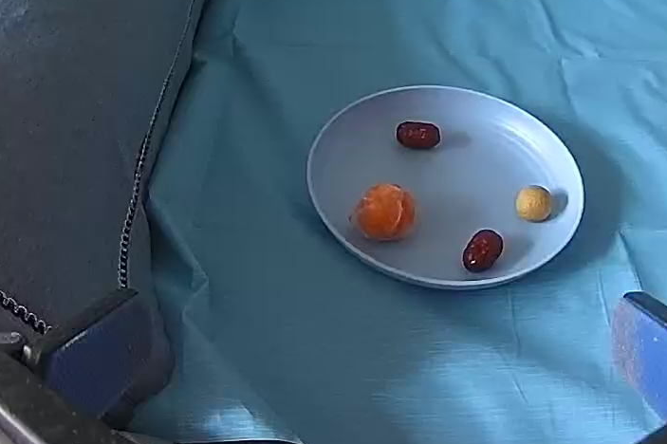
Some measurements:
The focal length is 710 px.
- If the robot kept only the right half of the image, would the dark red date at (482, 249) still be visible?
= yes
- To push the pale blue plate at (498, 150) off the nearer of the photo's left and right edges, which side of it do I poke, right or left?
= left
